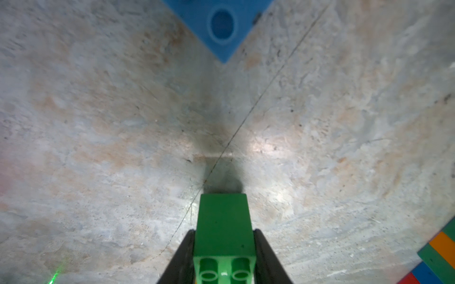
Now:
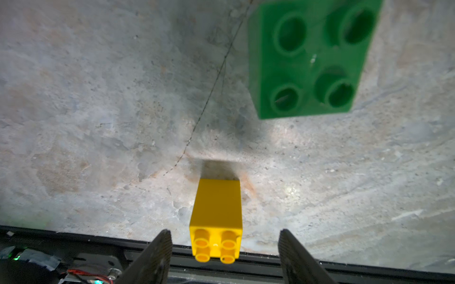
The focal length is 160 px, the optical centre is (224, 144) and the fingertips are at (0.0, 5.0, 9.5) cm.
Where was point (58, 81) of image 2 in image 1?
[69, 216]
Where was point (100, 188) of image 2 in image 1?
[98, 269]
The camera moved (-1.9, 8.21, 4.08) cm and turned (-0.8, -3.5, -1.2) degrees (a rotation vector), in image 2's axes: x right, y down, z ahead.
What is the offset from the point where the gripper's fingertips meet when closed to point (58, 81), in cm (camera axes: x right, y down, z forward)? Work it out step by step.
In image 1: (69, 216)
Lens distortion: small, but non-square pixels can throw off triangulation
Depth by eye ~ 9.1 cm
Right of the camera ~ -9.5 cm
Down from the camera ~ -3.4 cm
From the fingertips = (right, down, depth) - fingertips = (-9.5, -3.4, 9.1) - (0.0, 5.0, 9.5) = (-9.5, -8.4, -0.4) cm
Would closing now pinch that exact spot? no
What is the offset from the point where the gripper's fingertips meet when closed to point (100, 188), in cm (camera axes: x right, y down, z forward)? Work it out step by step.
In image 1: (98, 269)
Lens distortion: small, but non-square pixels can throw off triangulation
Depth by eye ~ 13.4 cm
Right of the camera ~ -10.4 cm
Down from the camera ~ 3.4 cm
From the fingertips = (right, down, depth) - fingertips = (-10.4, 3.4, 13.4) - (0.0, 5.0, 9.5) = (-10.4, -1.6, 3.9) cm
Would closing now pinch that exact spot? no
